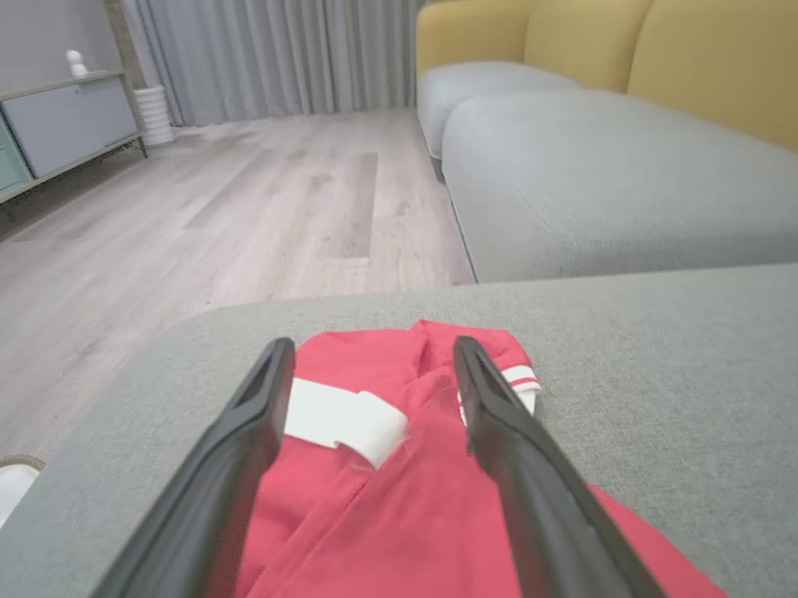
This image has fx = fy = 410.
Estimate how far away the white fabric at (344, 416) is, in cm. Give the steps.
Real size ≈ 2.4 cm
Edges: (333, 448), (354, 392)
Size in pixels = sqrt((354 - 333)^2 + (448 - 392)^2) = 60 px
Depth = focal length * real size / size in pixels = 410 * 2.4 / 60 = 16.4 cm
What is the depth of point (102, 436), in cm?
27.2
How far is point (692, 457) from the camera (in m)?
0.204
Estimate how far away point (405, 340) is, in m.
0.255
